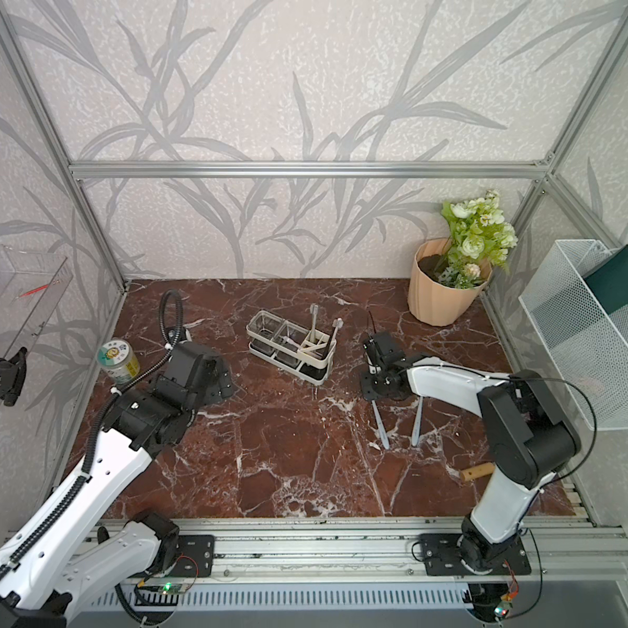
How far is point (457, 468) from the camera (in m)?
0.86
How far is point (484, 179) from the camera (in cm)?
101.0
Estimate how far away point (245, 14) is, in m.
0.74
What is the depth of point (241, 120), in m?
0.89
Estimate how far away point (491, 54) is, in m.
0.80
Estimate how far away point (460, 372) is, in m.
0.61
